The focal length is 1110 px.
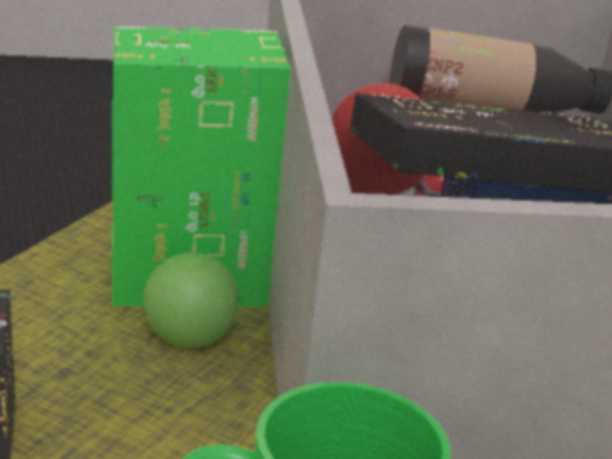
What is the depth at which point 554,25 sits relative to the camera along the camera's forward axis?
830 mm

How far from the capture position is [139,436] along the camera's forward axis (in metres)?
0.584

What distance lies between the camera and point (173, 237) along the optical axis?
0.678m

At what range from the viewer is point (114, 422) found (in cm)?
59.2

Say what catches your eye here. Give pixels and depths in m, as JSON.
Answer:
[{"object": "ball", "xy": [191, 299], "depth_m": 0.629}, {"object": "bottle", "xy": [495, 73], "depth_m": 0.753}]

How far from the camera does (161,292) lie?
63.4cm

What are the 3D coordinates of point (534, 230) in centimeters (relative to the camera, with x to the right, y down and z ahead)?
(9.7, 0.1, 48.2)

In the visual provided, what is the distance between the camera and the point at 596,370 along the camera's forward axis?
52.0 cm

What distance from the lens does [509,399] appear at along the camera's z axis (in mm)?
524

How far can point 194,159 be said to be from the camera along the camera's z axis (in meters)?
0.655

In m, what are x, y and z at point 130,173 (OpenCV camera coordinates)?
(-0.104, -0.033, 0.653)
